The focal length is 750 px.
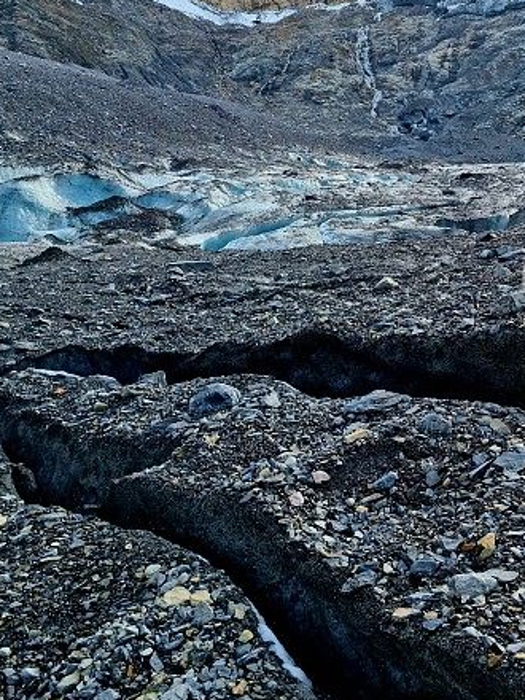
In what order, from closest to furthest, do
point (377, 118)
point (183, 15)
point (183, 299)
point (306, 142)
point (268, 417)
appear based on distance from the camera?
point (268, 417) < point (183, 299) < point (306, 142) < point (377, 118) < point (183, 15)

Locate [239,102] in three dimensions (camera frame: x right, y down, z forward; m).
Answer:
(-1.64, -17.44, 51.44)

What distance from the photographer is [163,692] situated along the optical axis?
388 centimetres

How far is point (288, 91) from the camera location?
5355cm

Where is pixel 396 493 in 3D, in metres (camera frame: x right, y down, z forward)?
(0.88, 0.93, 4.92)

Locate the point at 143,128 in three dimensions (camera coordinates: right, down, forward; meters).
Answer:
(-4.86, -9.14, 30.38)

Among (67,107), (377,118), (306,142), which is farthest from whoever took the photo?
(377,118)

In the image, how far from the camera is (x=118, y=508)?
576 centimetres

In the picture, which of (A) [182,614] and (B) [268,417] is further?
(B) [268,417]

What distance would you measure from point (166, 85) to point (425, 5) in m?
26.8

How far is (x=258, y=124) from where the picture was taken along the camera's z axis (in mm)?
39261

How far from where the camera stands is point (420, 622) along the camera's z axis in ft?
12.4

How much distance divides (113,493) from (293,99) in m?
50.4

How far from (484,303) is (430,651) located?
4794 millimetres

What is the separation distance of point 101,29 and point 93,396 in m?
49.9

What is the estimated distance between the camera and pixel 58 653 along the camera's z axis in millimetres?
4260

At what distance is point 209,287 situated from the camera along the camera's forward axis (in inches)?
461

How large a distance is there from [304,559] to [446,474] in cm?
118

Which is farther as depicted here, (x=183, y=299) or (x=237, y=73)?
(x=237, y=73)

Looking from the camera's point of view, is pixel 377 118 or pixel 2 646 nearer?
pixel 2 646

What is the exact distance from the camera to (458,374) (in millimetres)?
6708

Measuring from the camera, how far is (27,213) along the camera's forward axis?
69.5 feet

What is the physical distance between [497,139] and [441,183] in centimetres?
1885
